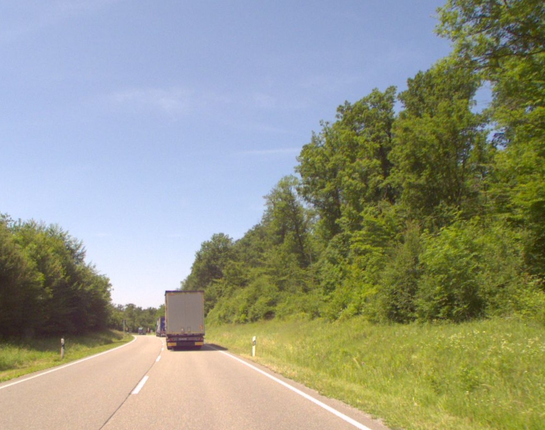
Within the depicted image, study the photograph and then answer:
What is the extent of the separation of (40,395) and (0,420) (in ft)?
10.3

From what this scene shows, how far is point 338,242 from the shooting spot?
4200 cm

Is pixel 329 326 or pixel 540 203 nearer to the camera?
pixel 540 203

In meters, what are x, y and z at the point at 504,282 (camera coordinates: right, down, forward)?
(7.70, 2.42, 18.55)

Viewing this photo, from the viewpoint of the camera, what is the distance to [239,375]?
1493 centimetres

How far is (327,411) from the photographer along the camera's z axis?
28.5ft

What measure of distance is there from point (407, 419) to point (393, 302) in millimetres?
17674

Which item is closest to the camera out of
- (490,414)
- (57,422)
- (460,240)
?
(57,422)

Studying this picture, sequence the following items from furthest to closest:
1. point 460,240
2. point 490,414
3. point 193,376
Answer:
point 460,240 → point 193,376 → point 490,414

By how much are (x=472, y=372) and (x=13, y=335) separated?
33.8 meters

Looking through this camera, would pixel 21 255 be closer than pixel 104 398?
No

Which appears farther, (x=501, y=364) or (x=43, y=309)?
(x=43, y=309)

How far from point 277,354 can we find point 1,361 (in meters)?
14.0

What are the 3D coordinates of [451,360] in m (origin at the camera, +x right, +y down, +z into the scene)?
(4.88, 4.06, 14.46)

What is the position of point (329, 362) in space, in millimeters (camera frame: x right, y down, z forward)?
(2236, 5835, 19933)

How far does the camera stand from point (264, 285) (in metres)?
68.8

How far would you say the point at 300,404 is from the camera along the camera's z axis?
937 centimetres

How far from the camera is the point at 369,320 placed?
93.8 ft

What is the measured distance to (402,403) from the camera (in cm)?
994

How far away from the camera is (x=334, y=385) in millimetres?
12671

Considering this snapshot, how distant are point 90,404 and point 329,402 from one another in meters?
4.76

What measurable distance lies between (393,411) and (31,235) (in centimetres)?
3930

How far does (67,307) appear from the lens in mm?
53301
